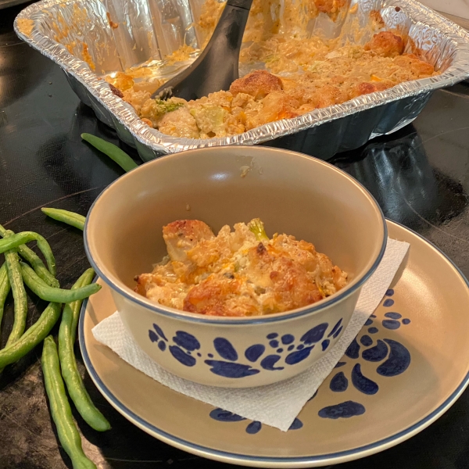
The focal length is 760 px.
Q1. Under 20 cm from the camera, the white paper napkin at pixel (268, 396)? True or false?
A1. False.

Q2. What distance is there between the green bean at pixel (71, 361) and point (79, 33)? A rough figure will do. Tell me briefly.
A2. That's roughly 50 cm.

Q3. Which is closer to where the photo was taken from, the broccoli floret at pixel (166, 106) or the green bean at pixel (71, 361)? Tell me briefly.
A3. The green bean is in front.

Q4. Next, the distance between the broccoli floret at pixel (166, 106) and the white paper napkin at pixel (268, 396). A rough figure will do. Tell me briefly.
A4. roughly 35 cm

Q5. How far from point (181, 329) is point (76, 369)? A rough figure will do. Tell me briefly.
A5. Estimated: 9 cm.

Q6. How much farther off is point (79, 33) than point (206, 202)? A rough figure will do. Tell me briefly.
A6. Something like 39 cm.

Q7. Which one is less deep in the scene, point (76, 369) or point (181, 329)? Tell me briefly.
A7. Point (181, 329) is nearer the lens.

